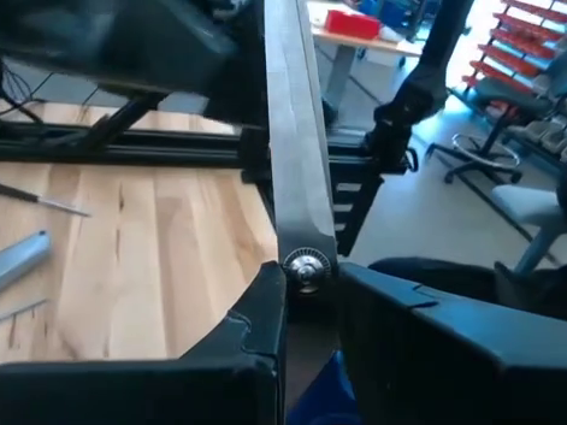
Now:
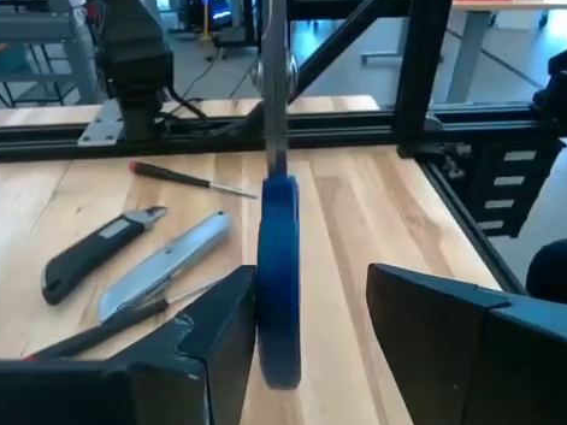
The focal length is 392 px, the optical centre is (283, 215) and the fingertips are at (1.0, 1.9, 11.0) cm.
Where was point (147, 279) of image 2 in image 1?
out of view
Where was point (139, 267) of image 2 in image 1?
out of view
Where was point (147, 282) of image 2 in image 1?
out of view
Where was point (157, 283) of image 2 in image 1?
out of view
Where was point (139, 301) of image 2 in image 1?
out of view
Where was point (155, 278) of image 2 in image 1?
out of view
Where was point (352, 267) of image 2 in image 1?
[176, 292]
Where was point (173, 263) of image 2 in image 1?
out of view
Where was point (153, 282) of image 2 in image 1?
out of view
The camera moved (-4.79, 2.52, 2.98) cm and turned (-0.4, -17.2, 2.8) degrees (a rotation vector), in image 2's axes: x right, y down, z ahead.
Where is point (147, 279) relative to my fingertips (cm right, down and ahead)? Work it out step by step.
Same point in image 1: out of view, so can't triangulate
Depth by eye ~ 33.2 cm
Right of the camera = (x - centre x) * depth / focal length = (147 - 283) * 33.2 / 392 = -11.5 cm
Down from the camera = (y - centre y) * depth / focal length = (279 - 215) * 33.2 / 392 = 5.4 cm
From the fingertips = (right, down, depth) - fingertips = (-11.5, 5.4, 33.2) - (1.0, 1.9, 11.0) = (-12.5, 3.5, 22.2) cm
Would closing now pinch that exact spot? no
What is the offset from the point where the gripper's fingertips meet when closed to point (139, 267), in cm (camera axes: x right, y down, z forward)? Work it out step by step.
Same point in image 1: out of view, so can't triangulate
Depth by eye ~ 34.1 cm
Right of the camera ~ -12.7 cm
Down from the camera ~ 4.6 cm
From the fingertips = (right, down, depth) - fingertips = (-12.7, 4.6, 34.1) - (1.0, 1.9, 11.0) = (-13.7, 2.7, 23.1) cm
Would closing now pinch that exact spot? no
